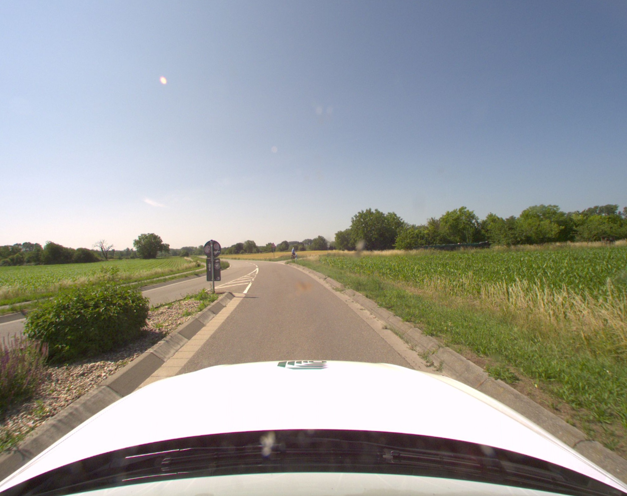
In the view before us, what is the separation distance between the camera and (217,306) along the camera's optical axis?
25.0ft

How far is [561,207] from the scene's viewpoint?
62293 mm

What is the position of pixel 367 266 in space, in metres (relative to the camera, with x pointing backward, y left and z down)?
(-21.70, -3.80, 1.33)

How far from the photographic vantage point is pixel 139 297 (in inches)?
191

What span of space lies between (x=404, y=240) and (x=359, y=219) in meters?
20.0

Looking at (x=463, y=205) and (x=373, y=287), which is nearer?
(x=373, y=287)

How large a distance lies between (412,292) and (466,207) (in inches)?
2648

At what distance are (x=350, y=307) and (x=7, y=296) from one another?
1416 cm

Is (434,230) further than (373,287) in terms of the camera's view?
Yes

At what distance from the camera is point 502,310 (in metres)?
6.23

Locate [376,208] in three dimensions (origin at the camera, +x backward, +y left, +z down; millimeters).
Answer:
(-71921, -14658, -9068)

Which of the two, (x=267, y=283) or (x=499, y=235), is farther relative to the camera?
(x=499, y=235)

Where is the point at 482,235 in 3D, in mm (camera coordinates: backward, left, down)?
(-64478, -34845, -2646)

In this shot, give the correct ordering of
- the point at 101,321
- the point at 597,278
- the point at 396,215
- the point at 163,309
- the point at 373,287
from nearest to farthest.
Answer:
the point at 101,321
the point at 163,309
the point at 373,287
the point at 597,278
the point at 396,215

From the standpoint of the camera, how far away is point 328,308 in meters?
7.65

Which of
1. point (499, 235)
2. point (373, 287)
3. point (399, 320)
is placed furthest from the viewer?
point (499, 235)

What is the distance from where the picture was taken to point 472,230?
64554 mm

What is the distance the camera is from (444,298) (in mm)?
8279

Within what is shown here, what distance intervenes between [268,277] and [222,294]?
22.4 ft

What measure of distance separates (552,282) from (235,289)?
1114 centimetres

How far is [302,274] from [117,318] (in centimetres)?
1393

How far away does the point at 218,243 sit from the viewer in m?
9.99

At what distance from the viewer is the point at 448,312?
248 inches
